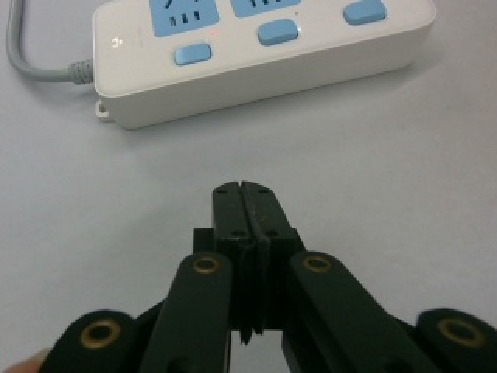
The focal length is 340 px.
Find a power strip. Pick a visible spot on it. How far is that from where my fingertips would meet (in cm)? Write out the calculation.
Where the fingertips would meet: pixel (243, 206), depth: about 11.2 cm
Power strip: pixel (194, 56), depth: about 16.1 cm
Ahead = object depth - fingertip depth = 16.1 - 11.2 = 4.9 cm
Right of the fingertips: about -1.8 cm
Down from the fingertips: about -6.9 cm
Distance = sqrt(ahead^2 + right^2 + down^2) = sqrt(4.9^2 + (-1.8)^2 + (-6.9)^2) = 8.7 cm
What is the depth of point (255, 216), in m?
0.090
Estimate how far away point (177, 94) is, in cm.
16.3
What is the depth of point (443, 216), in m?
0.145
